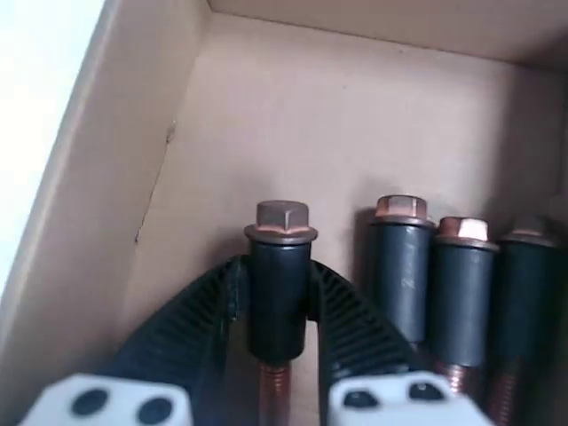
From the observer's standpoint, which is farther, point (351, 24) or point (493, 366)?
point (351, 24)

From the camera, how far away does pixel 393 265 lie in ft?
0.44

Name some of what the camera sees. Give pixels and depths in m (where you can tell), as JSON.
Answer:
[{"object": "cardboard box", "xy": [134, 177]}, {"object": "sleeved bolt", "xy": [280, 287], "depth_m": 0.119}]

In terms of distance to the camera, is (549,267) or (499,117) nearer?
(549,267)

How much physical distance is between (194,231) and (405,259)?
7.9cm

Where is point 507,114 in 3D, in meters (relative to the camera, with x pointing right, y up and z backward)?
(0.087, 0.036, -0.155)

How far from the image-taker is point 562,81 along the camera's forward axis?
0.16 meters

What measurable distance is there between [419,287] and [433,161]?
50 mm

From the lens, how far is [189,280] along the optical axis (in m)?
0.15

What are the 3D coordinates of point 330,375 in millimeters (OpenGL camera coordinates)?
(10, -34, -83)

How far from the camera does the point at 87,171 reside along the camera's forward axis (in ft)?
0.39

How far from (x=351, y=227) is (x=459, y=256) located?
3.9cm

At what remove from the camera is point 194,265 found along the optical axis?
15.5cm

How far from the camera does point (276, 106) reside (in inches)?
6.35

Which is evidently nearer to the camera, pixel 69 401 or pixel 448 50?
pixel 69 401

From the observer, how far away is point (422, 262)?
136mm

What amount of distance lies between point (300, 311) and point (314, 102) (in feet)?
0.27

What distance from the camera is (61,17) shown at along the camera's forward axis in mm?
168
